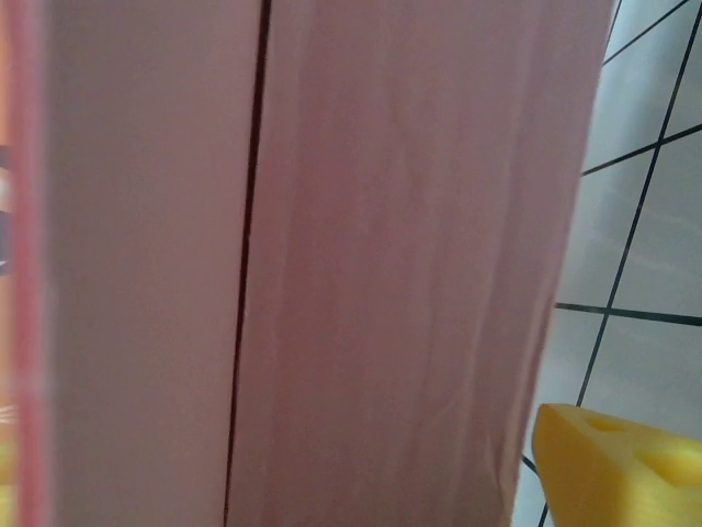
The range from the camera to the spot at pixel (635, 346) is 20.9 centimeters.
The distance between the lens and the spot at pixel (585, 403) is 23.1 centimeters.
How much farther the spot at pixel (622, 178) is than the spot at pixel (695, 170) from the camera: 5.8 centimeters.
Of the spot at pixel (586, 461) and the spot at pixel (695, 338), the more distant from the viewpoint is the spot at pixel (695, 338).
